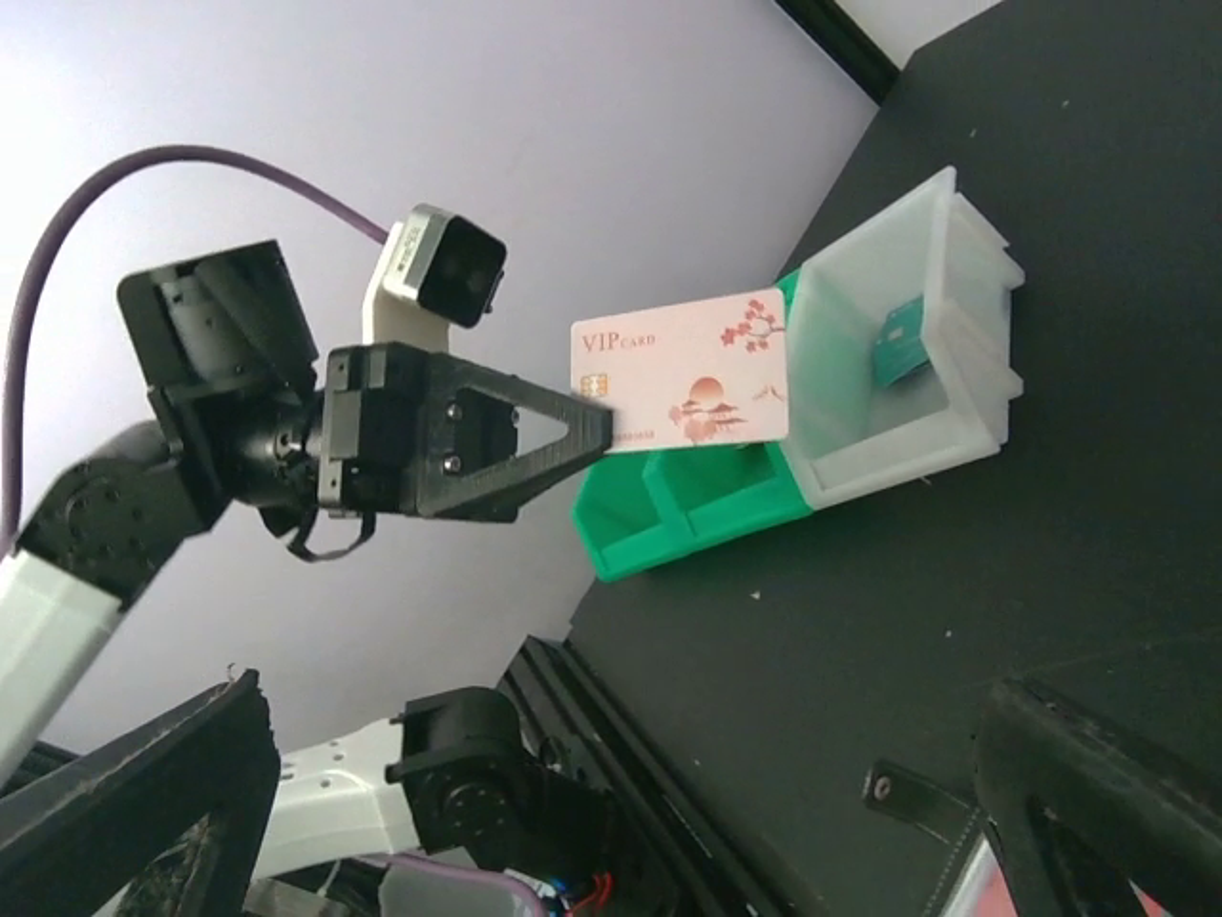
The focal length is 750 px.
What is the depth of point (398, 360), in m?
0.290
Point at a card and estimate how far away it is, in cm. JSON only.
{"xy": [690, 373], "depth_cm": 27.1}
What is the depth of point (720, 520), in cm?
51.6
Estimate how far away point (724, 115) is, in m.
0.791
